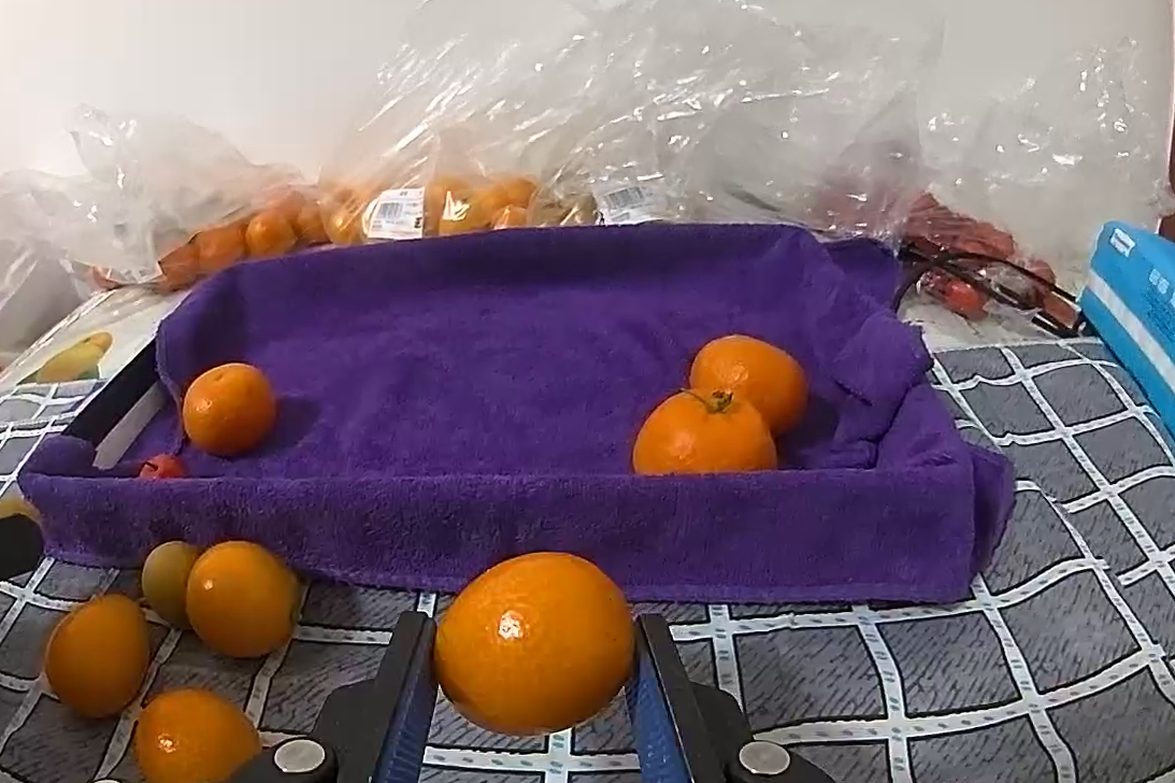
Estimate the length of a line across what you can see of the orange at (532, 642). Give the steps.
Actual size ≈ 3.0 cm
Opposite edges: (513, 558), (553, 730)
Size in the image = √((553 − 513)² + (730 − 558)²) = 177 px
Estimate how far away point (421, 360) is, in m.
0.297
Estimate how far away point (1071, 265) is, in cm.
31.9
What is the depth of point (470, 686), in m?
0.104
